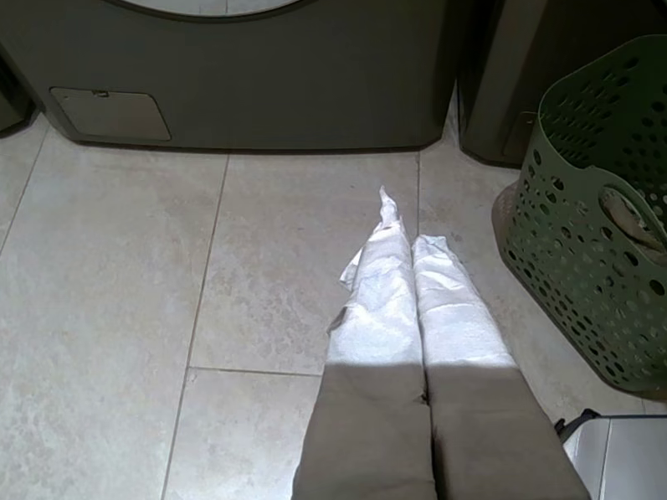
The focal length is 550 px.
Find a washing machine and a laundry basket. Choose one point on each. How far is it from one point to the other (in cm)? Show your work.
Washing machine: at (193, 56), depth ≈ 74.4 cm
Laundry basket: at (650, 130), depth ≈ 77.2 cm
Difference in the image plane ≈ 64.4 cm
Depth difference = 77.2 - 74.4 = 2.8 cm
Total distance = √(difference in the image plane² + depth difference²) = √(64.4² + 2.8²) = 64.5 cm
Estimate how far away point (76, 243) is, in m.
0.865
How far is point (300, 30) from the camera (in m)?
0.708
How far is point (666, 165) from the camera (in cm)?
78.9
